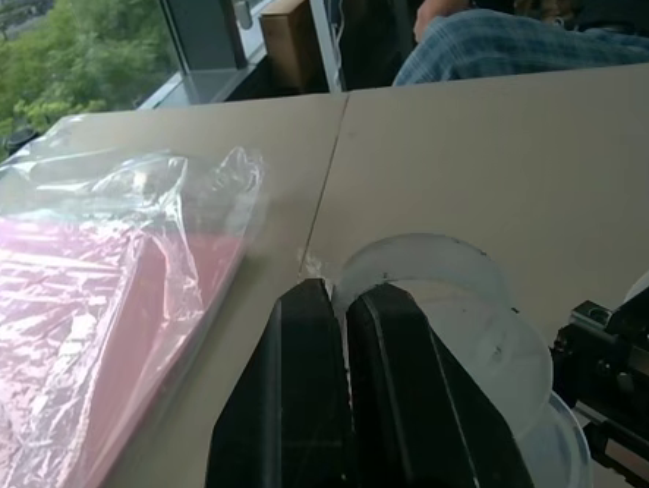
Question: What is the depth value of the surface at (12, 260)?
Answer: 43.6 cm

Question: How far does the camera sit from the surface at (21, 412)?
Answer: 31.7 cm

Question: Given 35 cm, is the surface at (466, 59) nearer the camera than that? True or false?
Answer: false

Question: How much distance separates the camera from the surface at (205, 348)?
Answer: 35.4 cm

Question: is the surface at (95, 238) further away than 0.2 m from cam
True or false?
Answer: true

